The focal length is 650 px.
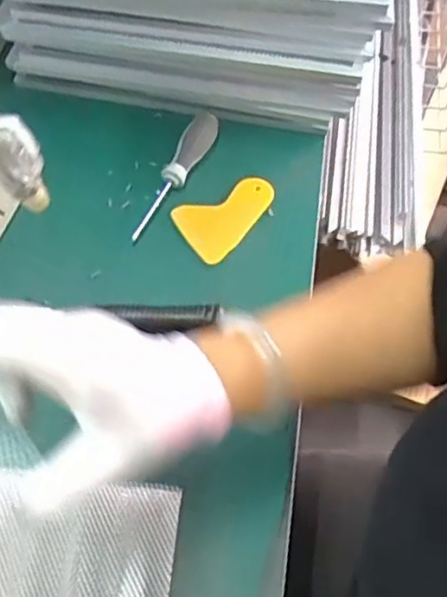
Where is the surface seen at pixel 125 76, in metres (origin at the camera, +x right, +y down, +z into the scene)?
(-0.098, -0.222, 0.655)

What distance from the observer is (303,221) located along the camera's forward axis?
754 mm

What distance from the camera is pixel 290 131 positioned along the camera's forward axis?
67.5 centimetres

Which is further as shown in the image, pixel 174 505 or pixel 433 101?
pixel 433 101

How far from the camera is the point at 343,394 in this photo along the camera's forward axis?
0.45 metres

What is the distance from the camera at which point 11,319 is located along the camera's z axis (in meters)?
0.53

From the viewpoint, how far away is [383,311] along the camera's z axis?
426mm

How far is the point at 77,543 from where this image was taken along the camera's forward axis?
0.46m

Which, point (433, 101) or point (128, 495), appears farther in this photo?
point (433, 101)

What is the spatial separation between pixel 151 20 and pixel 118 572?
461mm

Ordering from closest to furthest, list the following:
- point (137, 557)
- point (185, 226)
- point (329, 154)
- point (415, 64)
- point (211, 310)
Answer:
point (137, 557) → point (211, 310) → point (185, 226) → point (329, 154) → point (415, 64)

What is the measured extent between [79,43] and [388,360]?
0.43m

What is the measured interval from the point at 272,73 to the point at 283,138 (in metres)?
0.09

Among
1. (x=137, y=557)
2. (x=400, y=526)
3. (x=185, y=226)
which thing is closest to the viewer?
(x=400, y=526)

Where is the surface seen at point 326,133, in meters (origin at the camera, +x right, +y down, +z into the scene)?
(0.105, -0.168, 0.667)

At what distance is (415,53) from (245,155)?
454 mm

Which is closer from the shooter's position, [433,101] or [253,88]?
[253,88]

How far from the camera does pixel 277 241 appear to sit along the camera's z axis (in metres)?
0.77

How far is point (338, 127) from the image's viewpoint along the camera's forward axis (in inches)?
26.25

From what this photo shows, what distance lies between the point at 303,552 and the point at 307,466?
83mm

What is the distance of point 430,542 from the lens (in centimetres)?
30.1

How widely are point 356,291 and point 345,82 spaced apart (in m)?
0.26

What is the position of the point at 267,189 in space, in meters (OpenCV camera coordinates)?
(0.043, -0.106, 0.636)
